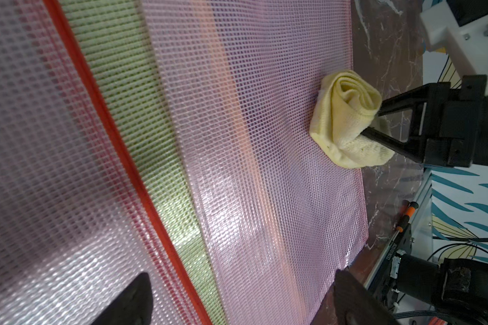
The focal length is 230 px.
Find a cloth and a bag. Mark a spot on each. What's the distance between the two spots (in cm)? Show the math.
Cloth: pixel (346, 119), depth ≈ 21.5 cm
Bag: pixel (252, 87), depth ≈ 17.8 cm
Difference across the image ≈ 9.0 cm
Depth difference = 21.5 - 17.8 = 3.7 cm
Straight-line distance = √(difference across the image² + depth difference²) = √(9.0² + 3.7²) = 9.7 cm
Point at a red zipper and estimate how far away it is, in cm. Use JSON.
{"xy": [189, 288], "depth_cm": 15.5}
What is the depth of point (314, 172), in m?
0.24
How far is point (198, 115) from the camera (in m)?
0.15
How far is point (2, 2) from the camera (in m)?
0.09
